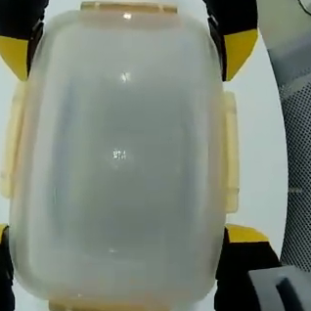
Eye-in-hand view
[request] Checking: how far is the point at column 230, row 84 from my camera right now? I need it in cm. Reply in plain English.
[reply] The estimated depth of the point at column 230, row 84 from the camera is 19.0 centimetres.
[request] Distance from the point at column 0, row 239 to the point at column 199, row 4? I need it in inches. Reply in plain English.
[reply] The point at column 199, row 4 and the point at column 0, row 239 are 11.4 inches apart.
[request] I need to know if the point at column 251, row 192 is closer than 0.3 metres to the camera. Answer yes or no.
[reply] Yes
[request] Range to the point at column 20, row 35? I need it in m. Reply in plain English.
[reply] In camera coordinates, the point at column 20, row 35 has a depth of 0.081 metres.
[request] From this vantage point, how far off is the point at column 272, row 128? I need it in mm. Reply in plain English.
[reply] The distance from the camera to the point at column 272, row 128 is 191 millimetres.
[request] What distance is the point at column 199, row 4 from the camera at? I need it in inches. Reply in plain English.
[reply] Looking through the camera, the point at column 199, row 4 is about 7.9 inches away.
